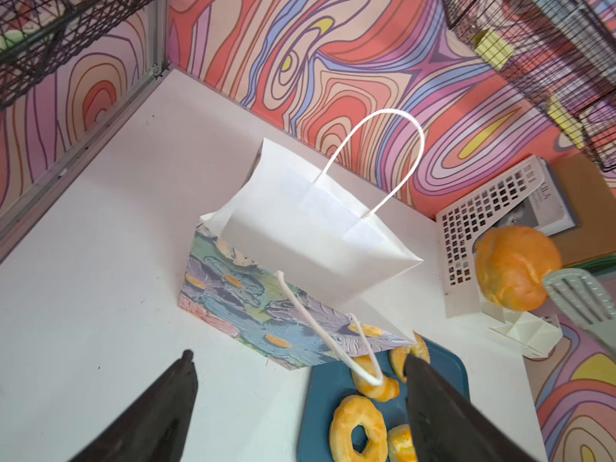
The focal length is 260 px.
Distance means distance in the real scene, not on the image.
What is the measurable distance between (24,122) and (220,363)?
42.3 centimetres

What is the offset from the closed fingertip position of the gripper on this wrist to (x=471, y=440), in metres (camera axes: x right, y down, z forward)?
(0.042, -0.004, -0.033)

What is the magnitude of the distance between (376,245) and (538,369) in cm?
79.8

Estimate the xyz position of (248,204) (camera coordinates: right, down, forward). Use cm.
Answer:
(-6.9, -2.8, 29.5)

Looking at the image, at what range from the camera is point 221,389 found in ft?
1.225

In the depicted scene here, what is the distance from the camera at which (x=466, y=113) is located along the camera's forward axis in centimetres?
59.4

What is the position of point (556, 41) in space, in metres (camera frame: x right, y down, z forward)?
(0.416, -0.298, 0.450)

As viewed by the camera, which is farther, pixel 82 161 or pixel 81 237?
pixel 82 161

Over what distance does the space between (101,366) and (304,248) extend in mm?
296

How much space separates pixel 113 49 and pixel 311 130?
432mm

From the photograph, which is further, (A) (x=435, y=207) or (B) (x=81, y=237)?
(A) (x=435, y=207)

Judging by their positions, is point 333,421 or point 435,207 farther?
point 435,207

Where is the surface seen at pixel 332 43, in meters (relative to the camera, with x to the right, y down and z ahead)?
(0.049, -0.356, 0.524)

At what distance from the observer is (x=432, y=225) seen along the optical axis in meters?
0.791

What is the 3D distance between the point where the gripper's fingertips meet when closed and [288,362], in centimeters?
33.1

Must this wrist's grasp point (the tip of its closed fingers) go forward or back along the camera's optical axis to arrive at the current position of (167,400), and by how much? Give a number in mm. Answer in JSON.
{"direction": "back", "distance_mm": 20}

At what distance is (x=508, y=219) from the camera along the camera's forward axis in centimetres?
63.2

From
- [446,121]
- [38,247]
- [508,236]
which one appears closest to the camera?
[508,236]

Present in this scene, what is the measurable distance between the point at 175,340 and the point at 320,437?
0.263m

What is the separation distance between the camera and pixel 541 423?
70.5 cm

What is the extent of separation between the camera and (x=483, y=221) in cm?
67.9

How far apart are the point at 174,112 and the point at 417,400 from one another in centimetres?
61.3

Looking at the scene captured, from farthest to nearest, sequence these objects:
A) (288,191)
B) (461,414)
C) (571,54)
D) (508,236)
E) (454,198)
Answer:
(454,198)
(571,54)
(508,236)
(288,191)
(461,414)

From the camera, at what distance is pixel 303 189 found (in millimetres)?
271

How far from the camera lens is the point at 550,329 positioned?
69.2 centimetres

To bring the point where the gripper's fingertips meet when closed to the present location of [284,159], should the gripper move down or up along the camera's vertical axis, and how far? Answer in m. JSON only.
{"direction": "up", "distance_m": 0.115}

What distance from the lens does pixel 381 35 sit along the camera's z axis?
50.4 cm
